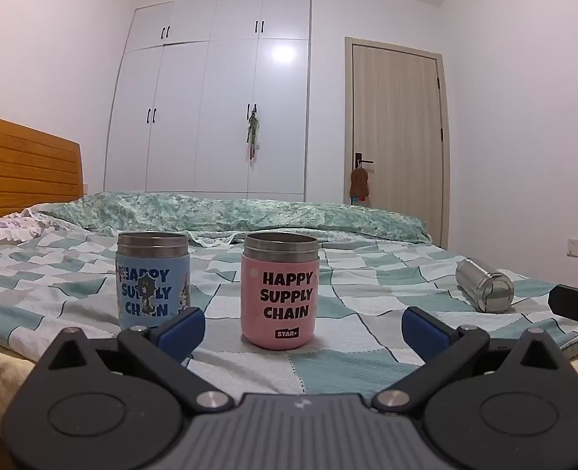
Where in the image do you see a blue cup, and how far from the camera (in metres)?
[152,280], 0.263 metres

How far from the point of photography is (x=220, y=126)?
225.0 centimetres

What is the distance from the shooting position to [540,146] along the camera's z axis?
1.252 metres

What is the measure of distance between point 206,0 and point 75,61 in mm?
1320

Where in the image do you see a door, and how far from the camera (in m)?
[397, 131], 2.266 m

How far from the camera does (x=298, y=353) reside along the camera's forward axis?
0.277 m

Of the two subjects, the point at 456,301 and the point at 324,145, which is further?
the point at 324,145

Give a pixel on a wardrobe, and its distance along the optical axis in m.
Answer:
(223,93), 2.232 m

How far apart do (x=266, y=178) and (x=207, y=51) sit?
48.73 inches

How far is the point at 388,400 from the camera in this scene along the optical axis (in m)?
0.060

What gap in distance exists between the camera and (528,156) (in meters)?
1.371

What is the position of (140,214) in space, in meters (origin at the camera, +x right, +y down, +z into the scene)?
(-0.628, -0.085, 1.197)

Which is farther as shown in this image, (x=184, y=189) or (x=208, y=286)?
(x=184, y=189)

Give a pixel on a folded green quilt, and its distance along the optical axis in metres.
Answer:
(244,211), 1.186 metres

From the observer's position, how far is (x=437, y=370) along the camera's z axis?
0.224 feet

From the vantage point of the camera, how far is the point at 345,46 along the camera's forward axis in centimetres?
221.3

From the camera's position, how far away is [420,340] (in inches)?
4.66

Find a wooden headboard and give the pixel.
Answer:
[20, 168]

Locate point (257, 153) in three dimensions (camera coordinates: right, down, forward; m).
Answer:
(-0.241, -0.610, 2.267)

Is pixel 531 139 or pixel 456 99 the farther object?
pixel 456 99

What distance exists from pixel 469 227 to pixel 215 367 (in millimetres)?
2308

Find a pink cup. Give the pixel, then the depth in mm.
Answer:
(280, 290), 281 mm

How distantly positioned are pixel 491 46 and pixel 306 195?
6.003ft
